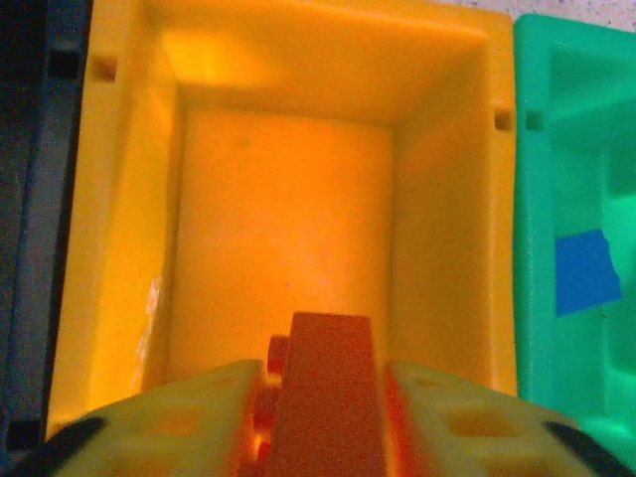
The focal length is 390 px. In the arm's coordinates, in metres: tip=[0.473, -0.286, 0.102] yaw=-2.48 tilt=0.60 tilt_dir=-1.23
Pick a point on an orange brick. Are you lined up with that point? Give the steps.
Orange brick: pixel (328, 418)
Going straight down, the gripper lands at: (323, 380)
Offset right in the picture ≈ -0.004 m
Offset up in the picture ≈ -0.001 m
Picture right, in the arm's axes = (cos(yaw), sin(yaw)) = (cos(-2.48), sin(-2.48)) = (-0.789, -0.614)
Picture up, in the arm's axes = (-sin(yaw), cos(yaw)) = (0.614, -0.789)
Move = offset right * picture right + offset up * picture up = -0.004 * (-0.789, -0.614) + (-0.001) * (0.614, -0.789) = (0.003, 0.003) m
New position = tip + move = (0.473, -0.286) + (0.003, 0.003) = (0.476, -0.283) m
Length of the move = sqrt(0.003^2 + 0.003^2) = 0.004 m
Lined up (within 0.02 m)? 0.004 < 0.02, so yes
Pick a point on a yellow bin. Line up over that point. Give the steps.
Yellow bin: pixel (289, 60)
Going straight down, the gripper lands at: (323, 380)
Offset right in the picture ≈ -0.006 m
Offset up in the picture ≈ 0.098 m
Picture right, in the arm's axes = (cos(yaw), sin(yaw)) = (cos(-2.48), sin(-2.48)) = (-0.789, -0.614)
Picture up, in the arm's axes = (-sin(yaw), cos(yaw)) = (0.614, -0.789)
Move = offset right * picture right + offset up * picture up = -0.006 * (-0.789, -0.614) + 0.098 * (0.614, -0.789) = (0.065, -0.074) m
New position = tip + move = (0.473, -0.286) + (0.065, -0.074) = (0.538, -0.360) m
Length of the move = sqrt(0.065^2 + (-0.074)^2) = 0.098 m
Lined up before moving (within 0.02 m)? 0.098 >= 0.02, so no
